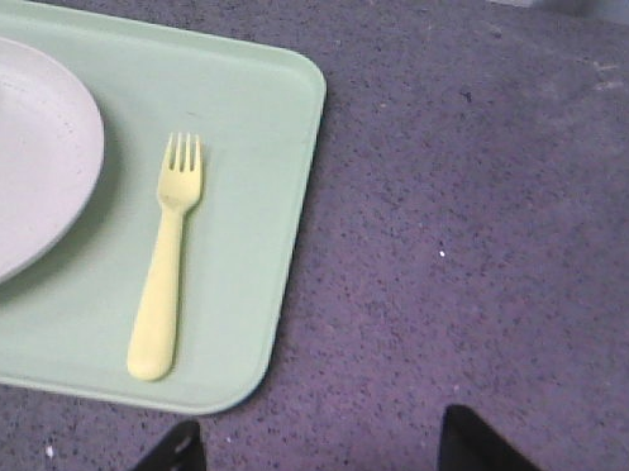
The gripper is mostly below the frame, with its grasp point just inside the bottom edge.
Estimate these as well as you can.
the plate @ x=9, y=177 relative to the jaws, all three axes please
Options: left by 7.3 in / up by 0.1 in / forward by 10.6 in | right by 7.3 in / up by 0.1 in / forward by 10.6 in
left by 7.3 in / up by 0.1 in / forward by 10.6 in
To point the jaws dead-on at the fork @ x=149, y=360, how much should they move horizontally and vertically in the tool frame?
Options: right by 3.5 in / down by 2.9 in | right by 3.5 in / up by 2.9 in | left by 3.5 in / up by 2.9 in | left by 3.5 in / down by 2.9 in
left by 3.5 in / down by 2.9 in
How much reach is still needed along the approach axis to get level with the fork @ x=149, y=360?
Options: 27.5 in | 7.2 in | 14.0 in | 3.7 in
7.2 in
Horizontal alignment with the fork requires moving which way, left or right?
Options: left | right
left
